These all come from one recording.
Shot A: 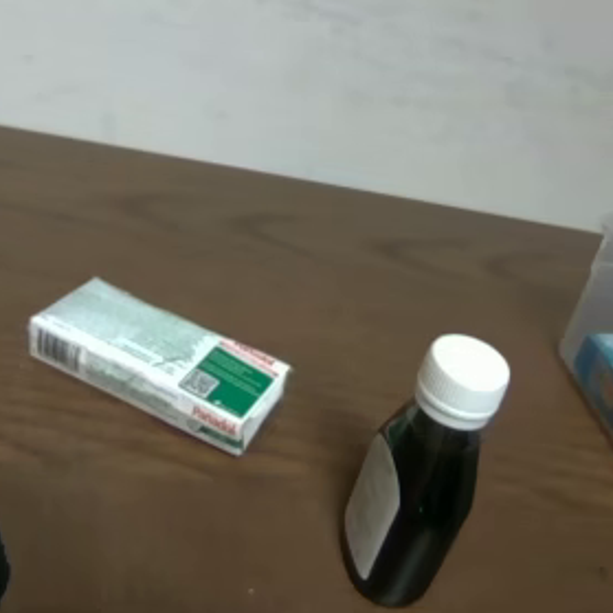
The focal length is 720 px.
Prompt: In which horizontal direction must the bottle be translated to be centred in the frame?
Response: left

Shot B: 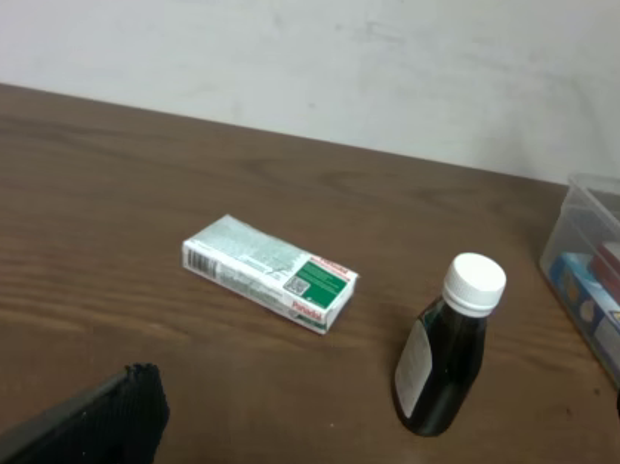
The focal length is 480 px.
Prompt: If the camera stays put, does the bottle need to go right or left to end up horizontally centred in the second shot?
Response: left

